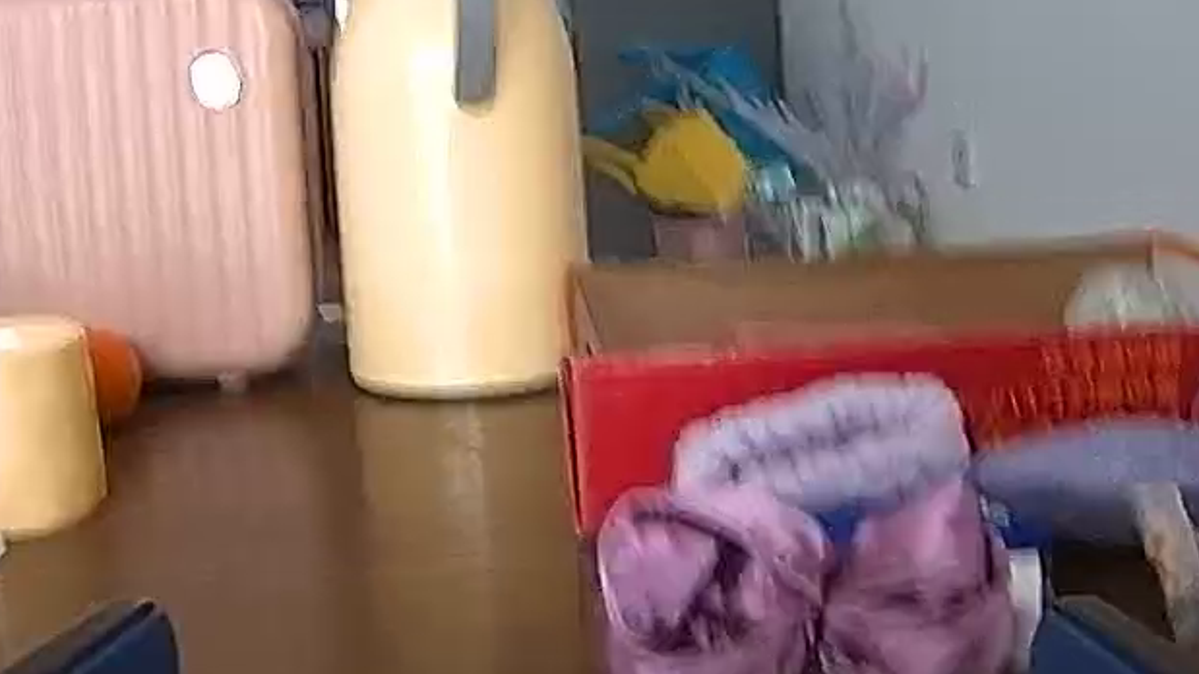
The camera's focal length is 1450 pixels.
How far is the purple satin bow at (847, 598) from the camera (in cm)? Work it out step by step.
Actual span ≈ 11.2 cm
Edges: (604, 607), (1010, 593)
Apparent span = √((1010 − 604)² + (607 − 593)²) = 406 px
Depth = focal length × actual span ÷ apparent span = 1450 × 11.2 ÷ 406 = 40.0 cm
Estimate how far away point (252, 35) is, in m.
0.79
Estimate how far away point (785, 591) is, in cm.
39.7
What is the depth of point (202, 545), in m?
0.56
